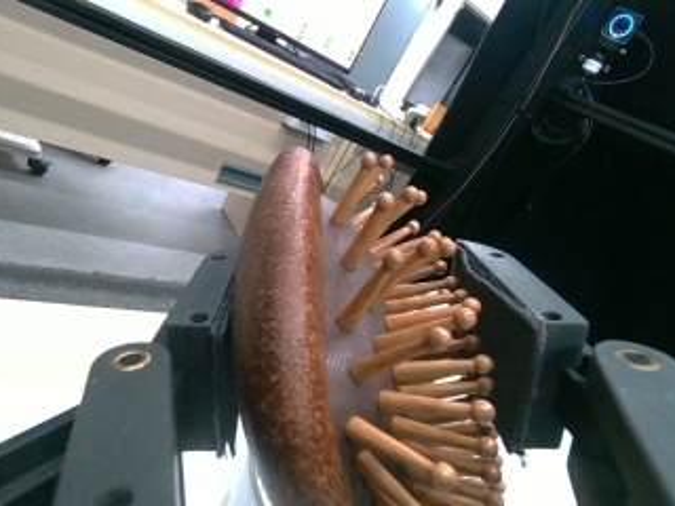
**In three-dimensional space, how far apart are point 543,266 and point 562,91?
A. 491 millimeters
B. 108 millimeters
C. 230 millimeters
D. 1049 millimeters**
A

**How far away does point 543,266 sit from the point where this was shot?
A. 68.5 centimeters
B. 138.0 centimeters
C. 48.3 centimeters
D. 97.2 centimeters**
B

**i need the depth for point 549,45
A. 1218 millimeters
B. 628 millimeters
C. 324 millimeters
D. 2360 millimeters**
A

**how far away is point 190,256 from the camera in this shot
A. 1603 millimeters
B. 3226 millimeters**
A

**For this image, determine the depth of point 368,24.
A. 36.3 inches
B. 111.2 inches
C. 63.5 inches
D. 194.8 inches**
C

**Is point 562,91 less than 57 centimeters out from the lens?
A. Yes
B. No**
B

